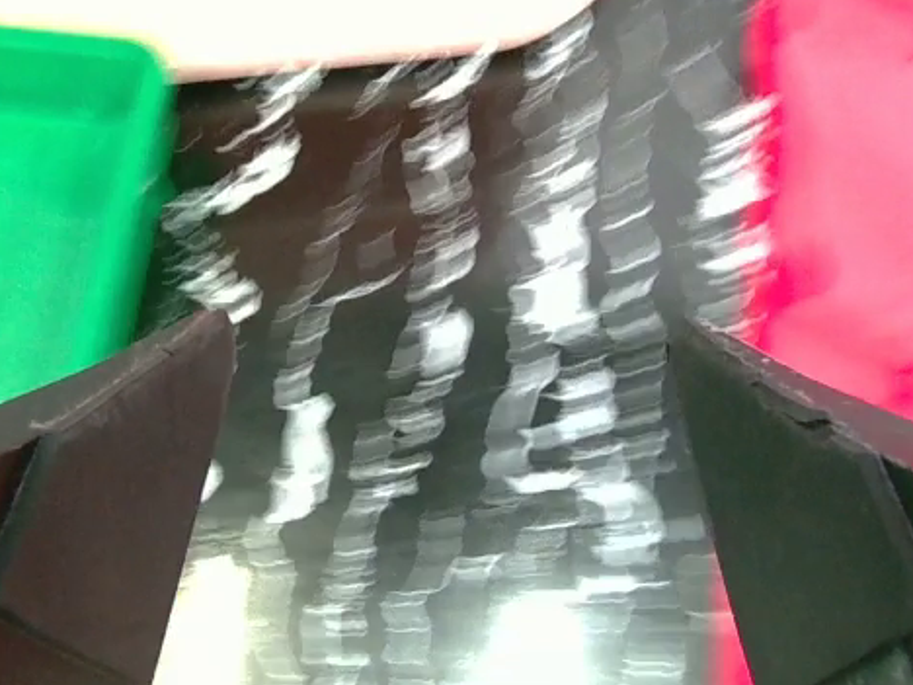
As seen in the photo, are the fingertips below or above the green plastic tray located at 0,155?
Below.

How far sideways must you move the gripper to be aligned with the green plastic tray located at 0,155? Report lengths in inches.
Left 8.7 in.

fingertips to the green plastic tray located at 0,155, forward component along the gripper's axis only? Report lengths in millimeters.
184 mm.

